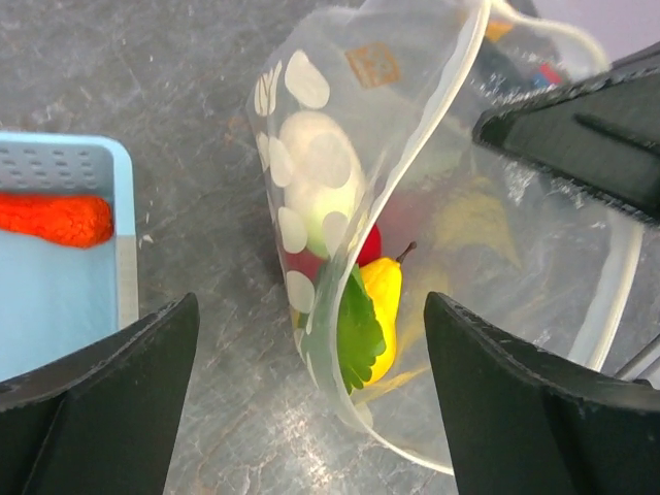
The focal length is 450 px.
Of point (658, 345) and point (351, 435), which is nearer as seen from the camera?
point (351, 435)

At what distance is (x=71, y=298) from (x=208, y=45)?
10.08 inches

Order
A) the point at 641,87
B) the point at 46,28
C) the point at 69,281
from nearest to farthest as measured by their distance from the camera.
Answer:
the point at 641,87 < the point at 69,281 < the point at 46,28

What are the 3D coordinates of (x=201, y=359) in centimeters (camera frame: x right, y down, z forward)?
(-10.0, 8.7, 34.4)

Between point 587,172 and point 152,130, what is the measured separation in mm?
328

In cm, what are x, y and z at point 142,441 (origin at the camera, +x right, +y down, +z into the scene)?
(-4.2, 4.4, 9.8)

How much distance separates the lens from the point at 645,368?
1.711ft

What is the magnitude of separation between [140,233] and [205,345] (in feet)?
0.34

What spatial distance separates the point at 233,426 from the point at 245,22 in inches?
14.62

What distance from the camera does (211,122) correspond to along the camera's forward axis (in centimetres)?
39.5

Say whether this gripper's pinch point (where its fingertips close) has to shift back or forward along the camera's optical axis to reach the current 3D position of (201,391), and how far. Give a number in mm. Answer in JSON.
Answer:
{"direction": "forward", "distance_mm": 190}

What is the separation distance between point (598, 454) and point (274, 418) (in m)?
0.33

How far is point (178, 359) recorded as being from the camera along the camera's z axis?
0.413 feet

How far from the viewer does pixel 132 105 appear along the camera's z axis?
0.37 metres

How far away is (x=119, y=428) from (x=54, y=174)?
27.5 centimetres

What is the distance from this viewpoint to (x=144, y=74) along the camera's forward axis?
382mm

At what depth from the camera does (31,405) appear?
0.06 m

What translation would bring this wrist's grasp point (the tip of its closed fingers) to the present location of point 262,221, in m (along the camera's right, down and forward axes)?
(-0.053, -0.042, 0.242)

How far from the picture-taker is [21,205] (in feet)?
0.98

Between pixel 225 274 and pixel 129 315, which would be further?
pixel 225 274

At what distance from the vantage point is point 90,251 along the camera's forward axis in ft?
1.08

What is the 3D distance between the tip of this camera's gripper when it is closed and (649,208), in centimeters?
13.3

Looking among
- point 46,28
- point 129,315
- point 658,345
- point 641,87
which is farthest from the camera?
point 658,345

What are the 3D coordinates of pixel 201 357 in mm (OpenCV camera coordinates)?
(-101, 86, 345)

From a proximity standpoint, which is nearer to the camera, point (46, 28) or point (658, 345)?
point (46, 28)

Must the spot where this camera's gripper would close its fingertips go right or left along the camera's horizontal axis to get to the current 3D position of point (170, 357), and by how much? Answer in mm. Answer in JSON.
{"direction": "left", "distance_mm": 36}

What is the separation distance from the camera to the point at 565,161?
17.3 cm
